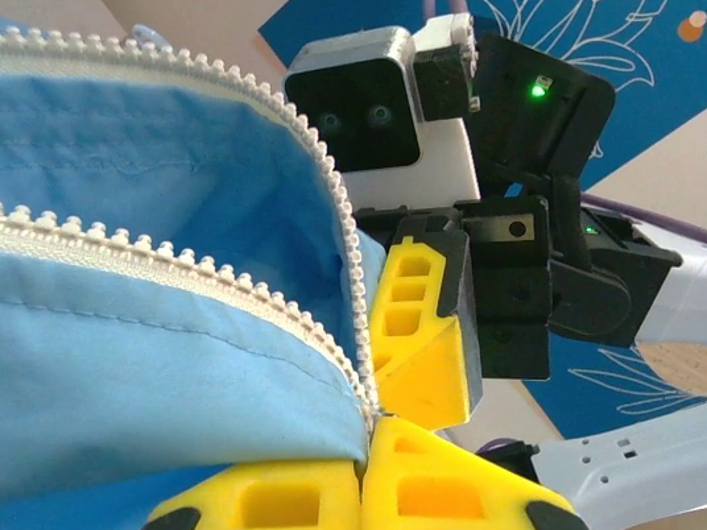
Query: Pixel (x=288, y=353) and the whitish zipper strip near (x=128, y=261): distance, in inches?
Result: 1.0 inches
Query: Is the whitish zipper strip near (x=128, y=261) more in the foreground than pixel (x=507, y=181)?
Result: Yes
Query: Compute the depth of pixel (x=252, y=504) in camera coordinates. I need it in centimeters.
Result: 7.1 centimeters
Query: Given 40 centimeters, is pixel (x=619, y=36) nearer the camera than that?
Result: No
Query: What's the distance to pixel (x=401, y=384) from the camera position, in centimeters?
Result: 13.6 centimeters
